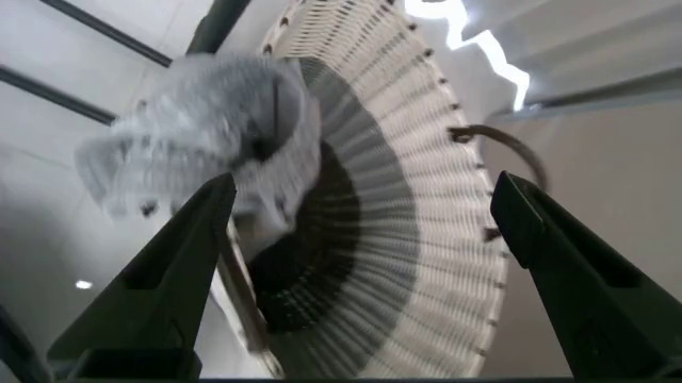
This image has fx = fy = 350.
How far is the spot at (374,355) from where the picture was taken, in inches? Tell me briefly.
About 19.9 inches from the camera.
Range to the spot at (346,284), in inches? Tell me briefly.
25.1 inches from the camera.
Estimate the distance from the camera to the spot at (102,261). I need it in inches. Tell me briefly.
Looks like 23.2 inches.
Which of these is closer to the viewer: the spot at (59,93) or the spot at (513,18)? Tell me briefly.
The spot at (59,93), by the look of it.
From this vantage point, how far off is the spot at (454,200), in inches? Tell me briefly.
About 18.0 inches from the camera.
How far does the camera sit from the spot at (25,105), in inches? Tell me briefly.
The camera is 21.3 inches from the spot at (25,105).
